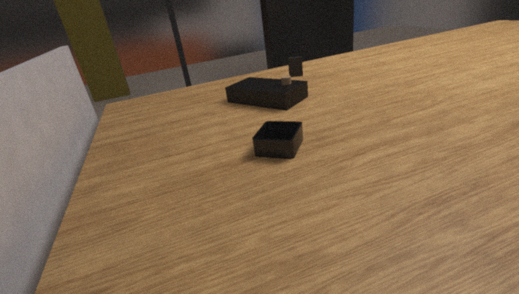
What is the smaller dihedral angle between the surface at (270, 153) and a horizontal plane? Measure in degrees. 90 deg
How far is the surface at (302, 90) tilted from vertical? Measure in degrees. 0 deg
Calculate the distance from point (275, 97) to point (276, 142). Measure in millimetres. 254 millimeters
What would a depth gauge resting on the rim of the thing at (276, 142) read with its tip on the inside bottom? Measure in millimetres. 33 millimeters
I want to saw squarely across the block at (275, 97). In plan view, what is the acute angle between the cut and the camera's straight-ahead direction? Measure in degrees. 38 deg
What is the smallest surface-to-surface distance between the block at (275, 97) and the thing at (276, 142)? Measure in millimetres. 148 millimeters
